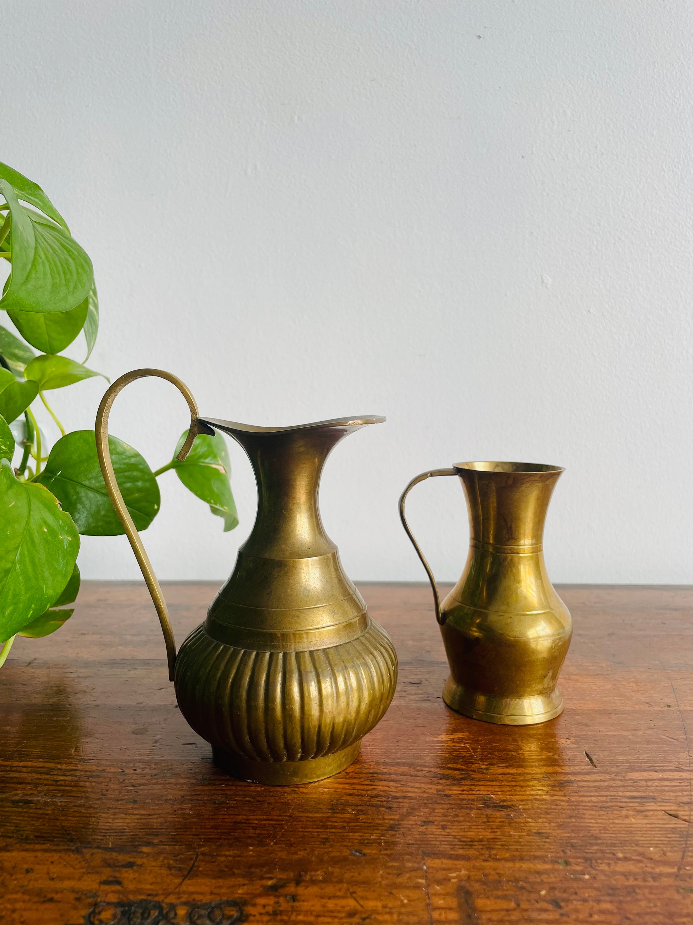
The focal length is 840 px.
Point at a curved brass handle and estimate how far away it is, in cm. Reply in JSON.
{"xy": [118, 497], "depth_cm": 31.9}
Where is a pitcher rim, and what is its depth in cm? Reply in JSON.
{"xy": [291, 427], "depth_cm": 30.4}
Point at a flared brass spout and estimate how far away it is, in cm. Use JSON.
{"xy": [290, 482], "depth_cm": 32.3}
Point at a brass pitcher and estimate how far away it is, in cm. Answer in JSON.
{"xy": [274, 616], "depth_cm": 31.5}
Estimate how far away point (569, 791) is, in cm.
32.2
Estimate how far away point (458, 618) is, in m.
0.381
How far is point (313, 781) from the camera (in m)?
0.329
